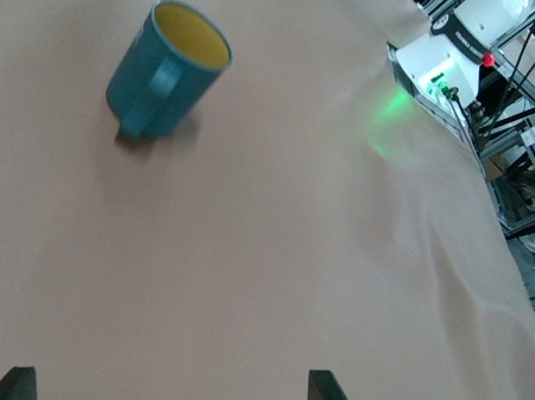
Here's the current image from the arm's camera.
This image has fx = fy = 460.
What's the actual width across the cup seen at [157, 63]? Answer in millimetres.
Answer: 73 millimetres.
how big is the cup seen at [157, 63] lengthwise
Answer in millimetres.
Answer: 133 millimetres.
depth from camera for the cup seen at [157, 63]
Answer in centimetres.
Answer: 36.9 centimetres.
